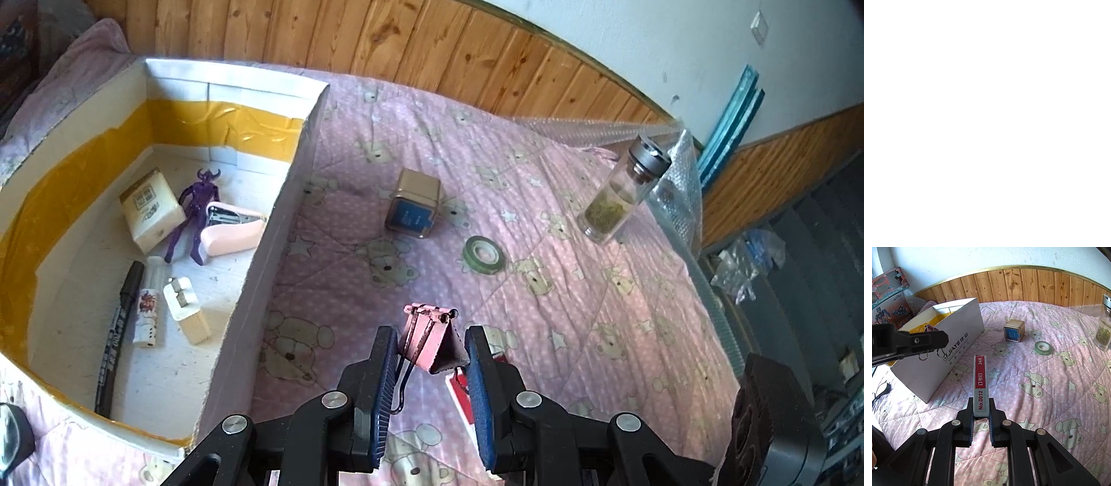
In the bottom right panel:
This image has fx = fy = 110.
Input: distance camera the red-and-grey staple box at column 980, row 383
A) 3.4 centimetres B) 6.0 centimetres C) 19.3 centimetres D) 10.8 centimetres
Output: D
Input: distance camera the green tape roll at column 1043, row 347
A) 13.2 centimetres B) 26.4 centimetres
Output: B
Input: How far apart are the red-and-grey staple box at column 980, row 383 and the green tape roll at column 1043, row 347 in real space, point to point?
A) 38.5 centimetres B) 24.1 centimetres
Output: B
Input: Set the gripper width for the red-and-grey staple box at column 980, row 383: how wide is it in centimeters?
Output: 1.4 centimetres
